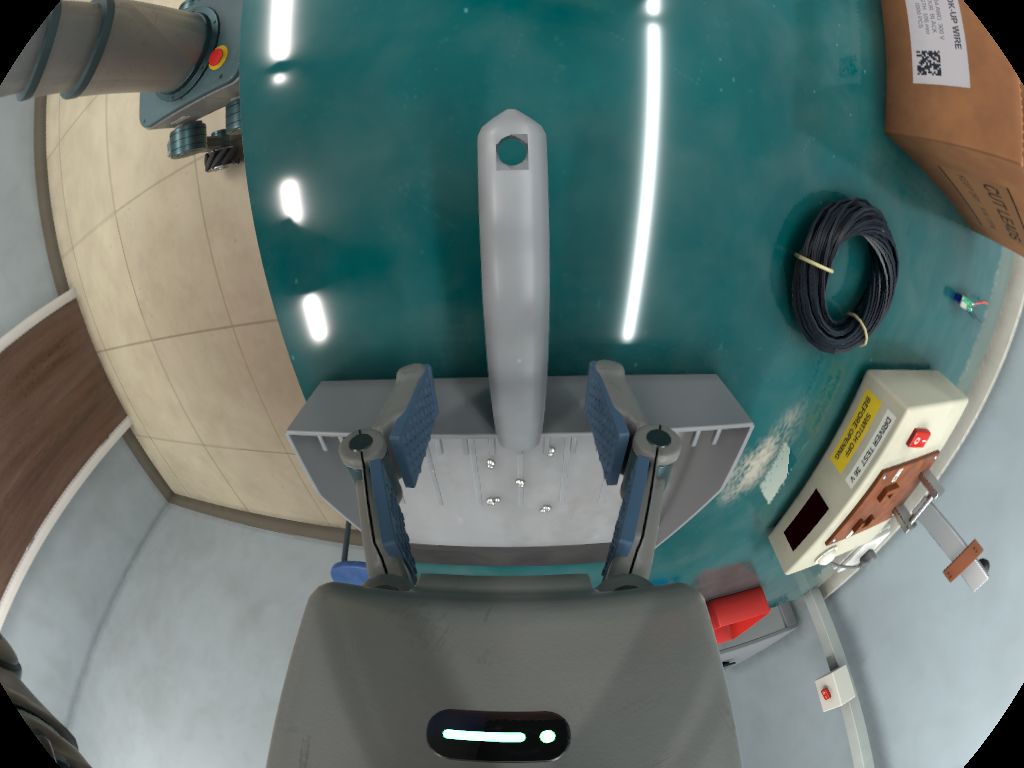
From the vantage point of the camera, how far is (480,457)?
226mm

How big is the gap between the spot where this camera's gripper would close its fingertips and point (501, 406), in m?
0.007

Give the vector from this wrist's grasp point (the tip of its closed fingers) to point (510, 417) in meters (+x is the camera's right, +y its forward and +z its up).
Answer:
(0.000, 0.008, -0.006)

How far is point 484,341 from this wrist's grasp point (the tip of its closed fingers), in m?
0.06

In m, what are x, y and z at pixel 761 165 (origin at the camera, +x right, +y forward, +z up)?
(0.125, 0.125, 0.110)

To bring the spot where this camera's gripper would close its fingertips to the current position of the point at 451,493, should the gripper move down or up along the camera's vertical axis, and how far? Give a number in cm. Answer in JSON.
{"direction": "down", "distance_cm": 7.2}

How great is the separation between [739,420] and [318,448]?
0.23 meters

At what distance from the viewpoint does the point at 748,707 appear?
1.931 feet

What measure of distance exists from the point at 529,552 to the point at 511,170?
0.942 ft

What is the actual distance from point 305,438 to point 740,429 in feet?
0.78

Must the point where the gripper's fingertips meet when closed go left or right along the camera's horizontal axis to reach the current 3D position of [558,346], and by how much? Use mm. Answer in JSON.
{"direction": "right", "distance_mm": 25}

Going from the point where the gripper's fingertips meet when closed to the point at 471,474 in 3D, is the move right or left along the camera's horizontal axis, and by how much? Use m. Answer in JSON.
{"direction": "left", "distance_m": 0.027}

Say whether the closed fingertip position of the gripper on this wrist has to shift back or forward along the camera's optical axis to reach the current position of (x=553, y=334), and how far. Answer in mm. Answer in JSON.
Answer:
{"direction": "forward", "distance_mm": 46}

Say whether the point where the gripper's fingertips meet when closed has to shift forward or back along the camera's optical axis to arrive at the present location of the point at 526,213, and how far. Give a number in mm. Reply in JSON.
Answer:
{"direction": "back", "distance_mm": 42}

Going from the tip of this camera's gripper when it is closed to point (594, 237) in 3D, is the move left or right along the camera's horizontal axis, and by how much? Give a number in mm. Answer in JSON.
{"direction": "right", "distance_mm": 39}

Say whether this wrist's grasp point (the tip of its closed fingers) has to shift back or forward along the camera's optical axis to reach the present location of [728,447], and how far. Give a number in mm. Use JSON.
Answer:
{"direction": "forward", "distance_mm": 40}

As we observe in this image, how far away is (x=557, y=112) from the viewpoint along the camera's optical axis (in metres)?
0.12

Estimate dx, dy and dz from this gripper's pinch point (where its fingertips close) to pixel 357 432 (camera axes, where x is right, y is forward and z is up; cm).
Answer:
(-4.7, -3.3, -0.8)

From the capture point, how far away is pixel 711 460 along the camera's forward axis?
19.5 centimetres

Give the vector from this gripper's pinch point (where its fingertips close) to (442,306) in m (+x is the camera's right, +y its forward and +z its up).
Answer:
(-0.034, 0.037, 0.046)
